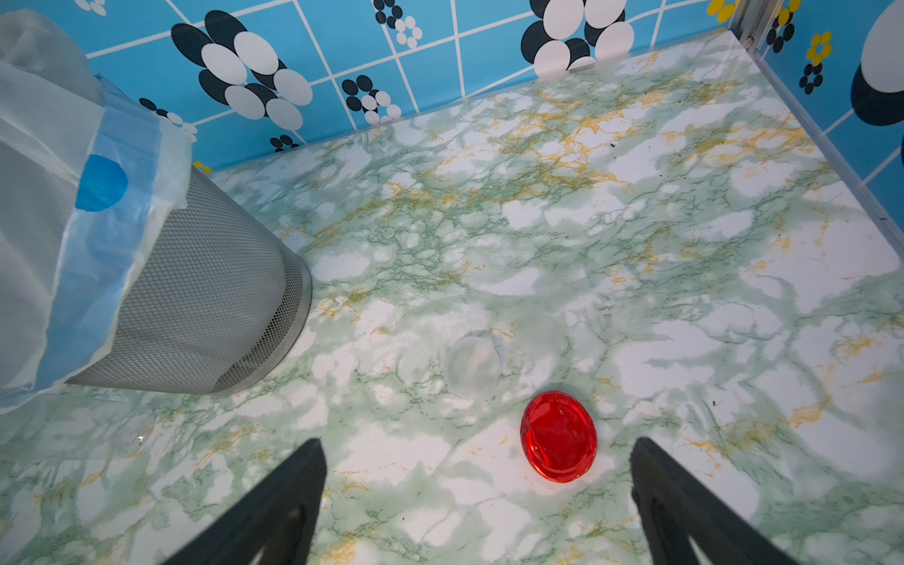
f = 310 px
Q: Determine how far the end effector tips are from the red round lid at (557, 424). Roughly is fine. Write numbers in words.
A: One hundred ninety-four millimetres
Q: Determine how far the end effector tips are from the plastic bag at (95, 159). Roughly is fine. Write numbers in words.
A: Two hundred forty-three millimetres
